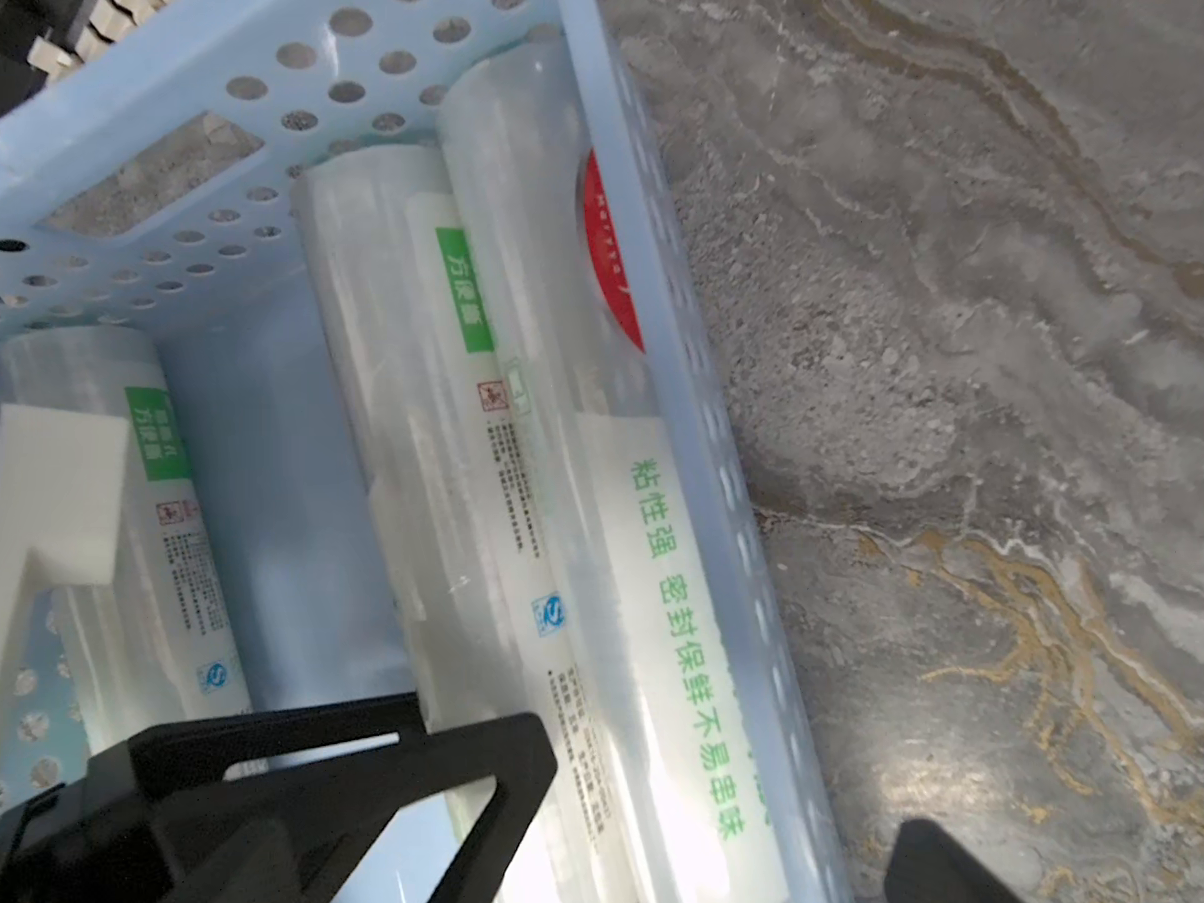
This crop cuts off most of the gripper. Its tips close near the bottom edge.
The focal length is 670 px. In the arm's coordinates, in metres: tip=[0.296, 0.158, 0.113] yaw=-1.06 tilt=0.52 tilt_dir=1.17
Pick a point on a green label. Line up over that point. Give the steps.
Green label: pixel (163, 452)
Spot straight below the gripper: (694, 710)
Gap right in the image ≈ -0.196 m
Gap up in the image ≈ 0.051 m
Image right, in the arm's axes = (cos(yaw), sin(yaw)) = (cos(-1.06), sin(-1.06)) = (0.489, -0.872)
Image up, in the arm's axes = (-sin(yaw), cos(yaw)) = (0.872, 0.489)
Move = gap right * image right + gap up * image up = -0.196 * (0.489, -0.872) + 0.051 * (0.872, 0.489) = (-0.051, 0.196) m
New position = tip + move = (0.296, 0.158) + (-0.051, 0.196) = (0.245, 0.354) m
Distance to move = sqrt((-0.051)^2 + 0.196^2) = 0.203 m
Lined up already (within 0.02 m)? 0.203 >= 0.02, so no
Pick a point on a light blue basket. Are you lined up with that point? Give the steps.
Light blue basket: pixel (237, 327)
Spot straight below the gripper: (694, 710)
Gap right in the image ≈ -0.177 m
Gap up in the image ≈ 0.093 m
Image right, in the arm's axes = (cos(yaw), sin(yaw)) = (cos(-1.06), sin(-1.06)) = (0.489, -0.872)
Image up, in the arm's axes = (-sin(yaw), cos(yaw)) = (0.872, 0.489)
Move = gap right * image right + gap up * image up = -0.177 * (0.489, -0.872) + 0.093 * (0.872, 0.489) = (-0.005, 0.200) m
New position = tip + move = (0.296, 0.158) + (-0.005, 0.200) = (0.291, 0.358) m
Distance to move = sqrt((-0.005)^2 + 0.200^2) = 0.200 m
Lined up (within 0.02 m)? 0.200 >= 0.02, so no
